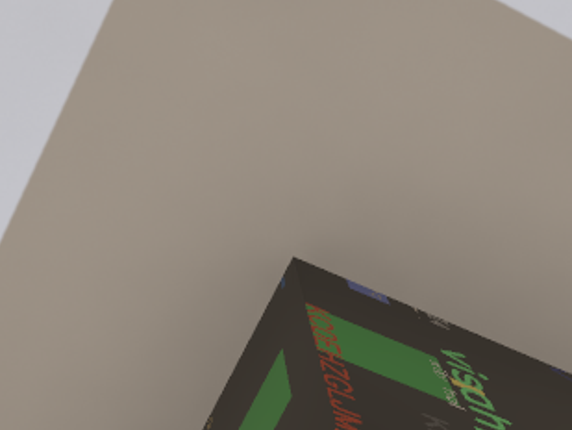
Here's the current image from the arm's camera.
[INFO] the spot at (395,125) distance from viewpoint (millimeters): 213
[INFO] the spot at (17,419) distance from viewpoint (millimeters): 228
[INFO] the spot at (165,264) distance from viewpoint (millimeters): 219
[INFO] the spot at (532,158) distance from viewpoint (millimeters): 218
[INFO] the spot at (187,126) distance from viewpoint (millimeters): 209
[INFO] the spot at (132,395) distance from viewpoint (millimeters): 229
